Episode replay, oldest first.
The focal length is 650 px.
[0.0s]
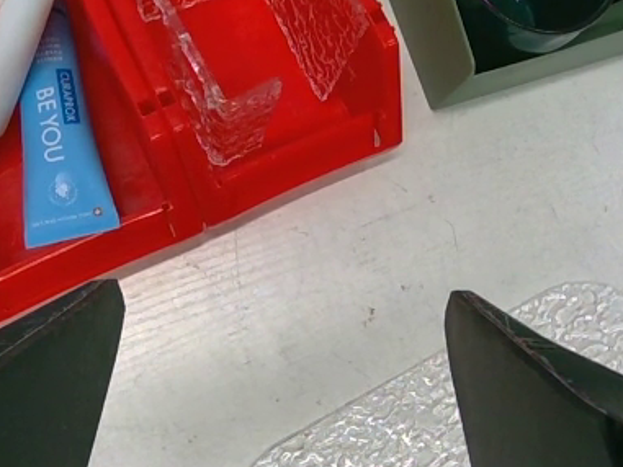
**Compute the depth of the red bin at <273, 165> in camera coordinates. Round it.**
0.33 meters

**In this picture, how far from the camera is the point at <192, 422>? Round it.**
0.35 meters

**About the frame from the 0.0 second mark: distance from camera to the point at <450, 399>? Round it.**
0.37 meters

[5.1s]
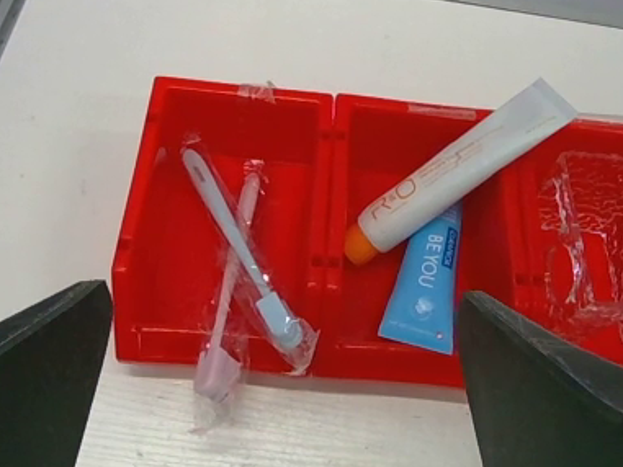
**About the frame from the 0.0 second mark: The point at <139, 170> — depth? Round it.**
0.36 meters

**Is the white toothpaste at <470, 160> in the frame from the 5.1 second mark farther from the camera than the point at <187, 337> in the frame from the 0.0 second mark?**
yes

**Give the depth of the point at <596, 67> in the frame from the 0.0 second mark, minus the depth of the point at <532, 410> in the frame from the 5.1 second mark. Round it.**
0.32 meters

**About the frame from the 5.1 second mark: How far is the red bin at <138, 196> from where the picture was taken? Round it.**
0.38 meters

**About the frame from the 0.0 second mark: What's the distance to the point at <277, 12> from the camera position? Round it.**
0.38 meters

